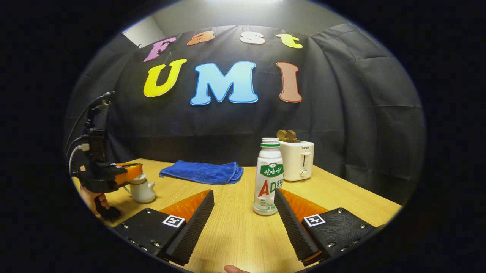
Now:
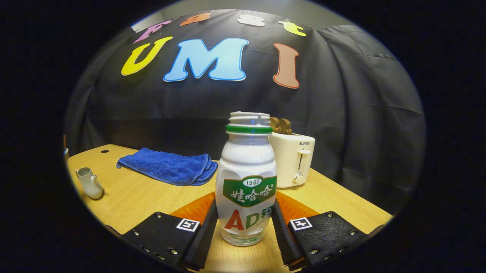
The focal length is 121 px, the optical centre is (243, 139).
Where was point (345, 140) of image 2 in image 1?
[346, 140]
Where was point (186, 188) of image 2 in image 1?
[224, 186]
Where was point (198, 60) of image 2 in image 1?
[217, 85]
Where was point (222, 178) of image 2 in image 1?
[261, 167]
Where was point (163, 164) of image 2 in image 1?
[202, 171]
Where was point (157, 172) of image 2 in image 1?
[199, 177]
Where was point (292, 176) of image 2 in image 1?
[298, 171]
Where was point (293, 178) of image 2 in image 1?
[299, 173]
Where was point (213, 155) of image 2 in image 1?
[239, 162]
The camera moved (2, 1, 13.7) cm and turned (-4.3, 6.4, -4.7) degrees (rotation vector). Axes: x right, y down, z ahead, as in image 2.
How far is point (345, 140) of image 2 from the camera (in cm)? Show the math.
Same point in image 1: (346, 140)
Lens distortion: too large to triangulate
Depth ~ 46.4 cm
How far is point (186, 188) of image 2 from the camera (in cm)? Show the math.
Same point in image 1: (224, 186)
Lens distortion: too large to triangulate
Depth ~ 26.0 cm
